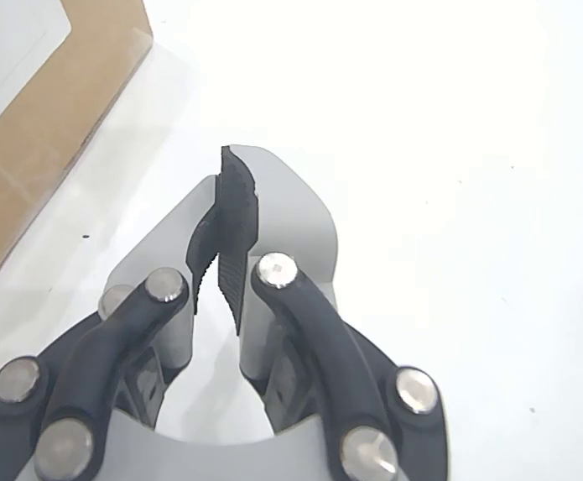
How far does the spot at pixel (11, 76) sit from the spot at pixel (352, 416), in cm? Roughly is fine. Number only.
17

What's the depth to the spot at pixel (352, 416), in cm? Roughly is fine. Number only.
7

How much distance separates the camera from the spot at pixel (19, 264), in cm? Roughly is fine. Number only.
20

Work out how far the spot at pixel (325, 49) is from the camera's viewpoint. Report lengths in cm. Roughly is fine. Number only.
25

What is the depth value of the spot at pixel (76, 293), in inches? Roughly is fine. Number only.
8

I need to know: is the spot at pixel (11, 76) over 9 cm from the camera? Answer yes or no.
yes

